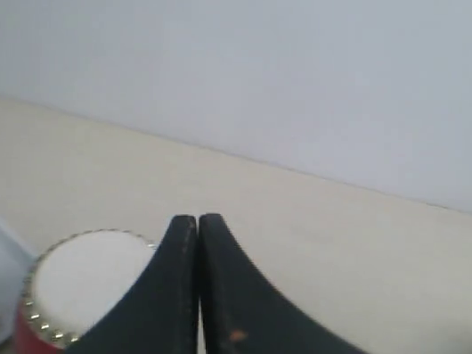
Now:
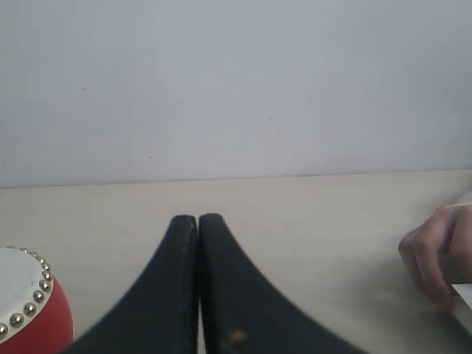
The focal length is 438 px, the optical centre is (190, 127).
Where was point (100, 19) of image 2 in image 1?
[261, 4]
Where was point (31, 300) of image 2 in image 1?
hidden
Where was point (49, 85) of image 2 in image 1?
[194, 55]
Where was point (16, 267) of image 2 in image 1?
hidden
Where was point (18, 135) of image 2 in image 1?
[155, 93]
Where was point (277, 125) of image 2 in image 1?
[420, 151]
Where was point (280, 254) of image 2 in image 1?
[386, 297]
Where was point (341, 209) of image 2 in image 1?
[465, 262]
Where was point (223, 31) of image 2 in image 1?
[391, 43]
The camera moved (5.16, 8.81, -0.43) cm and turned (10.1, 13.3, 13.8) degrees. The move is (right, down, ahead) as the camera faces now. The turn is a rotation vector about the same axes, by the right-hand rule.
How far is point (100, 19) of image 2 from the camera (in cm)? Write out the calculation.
In image 1: (261, 4)
Lens distortion: small
With the camera's turn undone = (261, 4) rotated by (-10.1, -13.3, -13.8) degrees = (138, 83)
Shift in y = 83 - 19 = 64 px
Pixels from centre = 83 - 127 = -44 px
Depth = (focal length * move down - pixels from centre * move ahead) / shift = (438 * 8.81 - (-44) * (-0.43)) / 64 = (3858.78 - 18.92) / 64 = 3839.86 / 64 = 60.0 cm
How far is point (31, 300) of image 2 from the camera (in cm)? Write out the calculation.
In image 1: hidden, so can't triangulate
Depth by eye: about 29.7 cm
